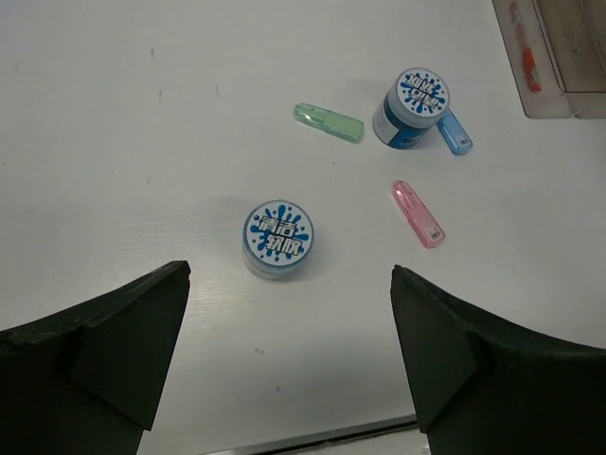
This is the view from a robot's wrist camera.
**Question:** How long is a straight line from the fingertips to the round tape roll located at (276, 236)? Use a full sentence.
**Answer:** The straight-line distance between the gripper tips and the round tape roll located at (276, 236) is 7.1 inches.

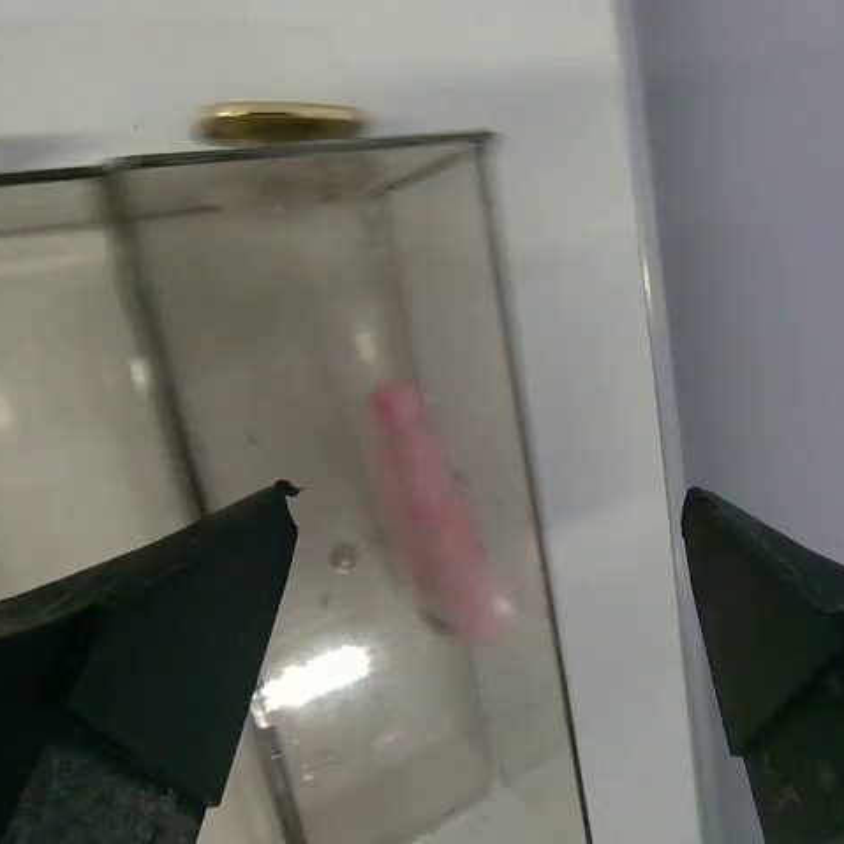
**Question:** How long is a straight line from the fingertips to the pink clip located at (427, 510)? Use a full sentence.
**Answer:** The straight-line distance between the gripper tips and the pink clip located at (427, 510) is 3.4 inches.

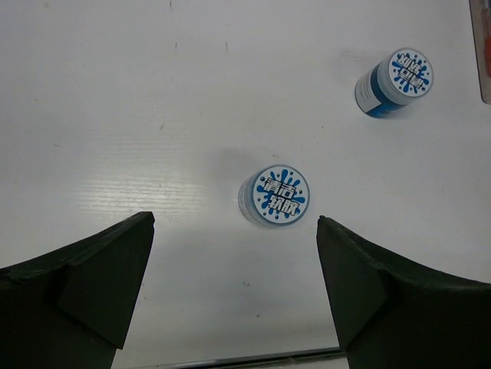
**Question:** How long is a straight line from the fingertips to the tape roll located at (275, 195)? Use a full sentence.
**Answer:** The straight-line distance between the gripper tips and the tape roll located at (275, 195) is 6.3 inches.

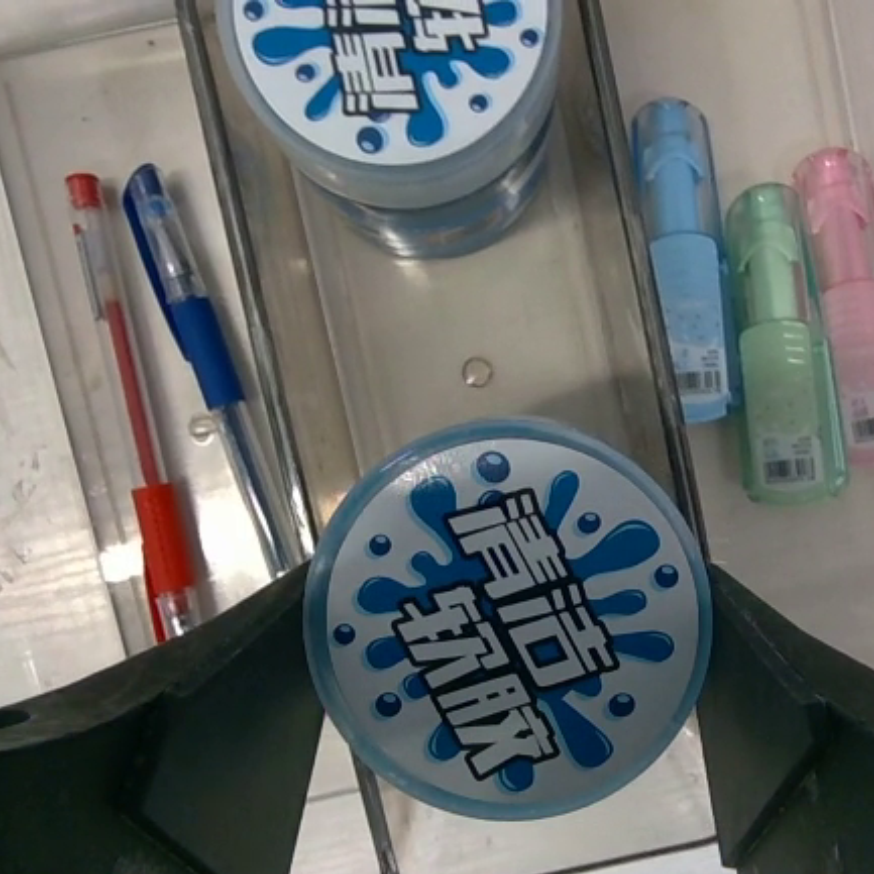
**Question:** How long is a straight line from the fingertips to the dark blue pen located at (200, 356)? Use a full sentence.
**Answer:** The straight-line distance between the gripper tips and the dark blue pen located at (200, 356) is 4.8 inches.

